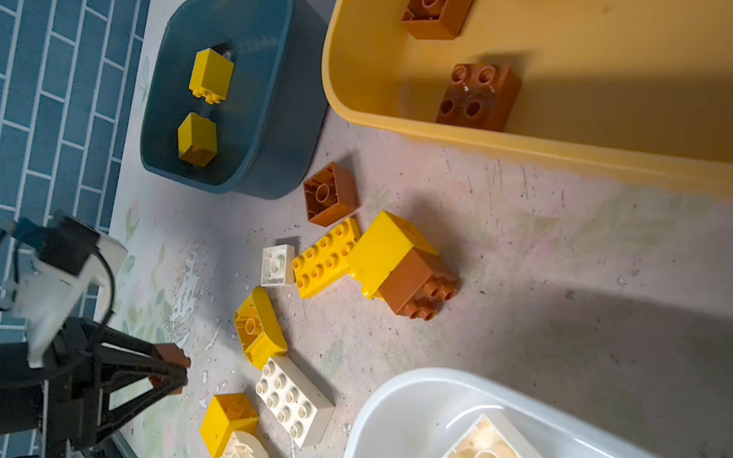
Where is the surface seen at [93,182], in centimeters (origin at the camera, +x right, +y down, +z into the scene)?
(-51.3, -8.2, 67.9)

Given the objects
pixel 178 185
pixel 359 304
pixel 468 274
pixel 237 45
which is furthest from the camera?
pixel 178 185

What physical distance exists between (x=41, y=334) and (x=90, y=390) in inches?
1.74

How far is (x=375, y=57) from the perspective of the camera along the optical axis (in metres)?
0.272

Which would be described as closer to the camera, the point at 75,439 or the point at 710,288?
the point at 710,288

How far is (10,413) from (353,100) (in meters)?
0.279

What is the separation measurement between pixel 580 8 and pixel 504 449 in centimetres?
20.7

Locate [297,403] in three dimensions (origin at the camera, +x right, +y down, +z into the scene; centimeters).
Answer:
(-5.0, 11.9, 26.5)

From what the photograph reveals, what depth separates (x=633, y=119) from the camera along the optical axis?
0.665 feet

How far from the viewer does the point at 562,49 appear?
22.9 centimetres

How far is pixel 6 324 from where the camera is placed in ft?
1.885

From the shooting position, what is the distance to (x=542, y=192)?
0.724ft

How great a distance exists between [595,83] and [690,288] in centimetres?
9.8

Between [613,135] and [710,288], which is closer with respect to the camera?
[710,288]

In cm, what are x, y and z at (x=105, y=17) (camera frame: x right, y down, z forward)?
(-47.0, -35.2, 68.6)

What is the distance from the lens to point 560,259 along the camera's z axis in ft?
0.681

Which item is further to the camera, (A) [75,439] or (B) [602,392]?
(A) [75,439]

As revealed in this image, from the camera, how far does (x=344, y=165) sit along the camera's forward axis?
1.025 feet

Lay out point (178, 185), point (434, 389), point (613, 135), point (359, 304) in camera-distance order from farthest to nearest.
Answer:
point (178, 185) > point (359, 304) > point (613, 135) > point (434, 389)

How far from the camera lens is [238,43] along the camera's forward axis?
43.3 cm

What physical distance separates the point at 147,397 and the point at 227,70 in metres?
0.336

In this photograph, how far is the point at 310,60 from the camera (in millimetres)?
306

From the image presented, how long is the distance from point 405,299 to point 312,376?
0.118m
